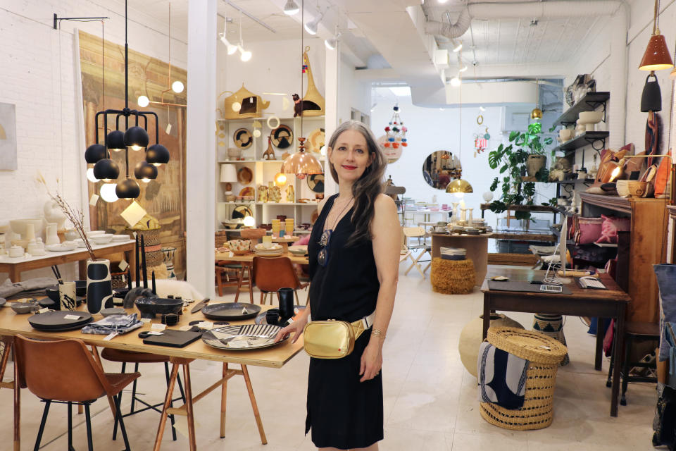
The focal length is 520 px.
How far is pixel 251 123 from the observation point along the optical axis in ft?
31.0

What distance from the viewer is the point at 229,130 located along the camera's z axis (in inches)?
377

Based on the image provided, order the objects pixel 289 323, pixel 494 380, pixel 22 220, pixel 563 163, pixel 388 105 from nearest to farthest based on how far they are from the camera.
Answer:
pixel 289 323
pixel 494 380
pixel 22 220
pixel 563 163
pixel 388 105

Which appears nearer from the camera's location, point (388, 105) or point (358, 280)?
point (358, 280)

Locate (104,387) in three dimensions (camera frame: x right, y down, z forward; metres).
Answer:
(-1.12, 0.78, 2.49)

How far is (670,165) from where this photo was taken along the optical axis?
3992 mm

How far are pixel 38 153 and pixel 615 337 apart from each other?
6087 mm

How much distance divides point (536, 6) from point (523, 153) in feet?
13.3

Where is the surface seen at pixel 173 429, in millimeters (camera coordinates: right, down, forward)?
(-1045, 1295, 3297)

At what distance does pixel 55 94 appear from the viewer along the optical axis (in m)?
6.18

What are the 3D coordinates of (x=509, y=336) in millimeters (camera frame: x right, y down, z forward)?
(1197, 774, 3621)

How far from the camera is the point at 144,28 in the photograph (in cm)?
769

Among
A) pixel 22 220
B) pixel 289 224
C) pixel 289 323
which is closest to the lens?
pixel 289 323

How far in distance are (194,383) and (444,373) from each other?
2060 mm

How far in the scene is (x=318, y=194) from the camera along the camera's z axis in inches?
354

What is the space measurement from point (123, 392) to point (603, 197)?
178 inches

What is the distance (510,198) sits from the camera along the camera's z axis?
1052 centimetres

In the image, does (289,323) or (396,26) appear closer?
(289,323)

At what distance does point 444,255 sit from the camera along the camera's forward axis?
774cm

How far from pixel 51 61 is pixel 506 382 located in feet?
19.6

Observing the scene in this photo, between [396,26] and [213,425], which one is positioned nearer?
[213,425]

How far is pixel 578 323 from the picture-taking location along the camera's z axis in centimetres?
621

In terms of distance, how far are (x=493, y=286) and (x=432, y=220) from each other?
36.8 ft
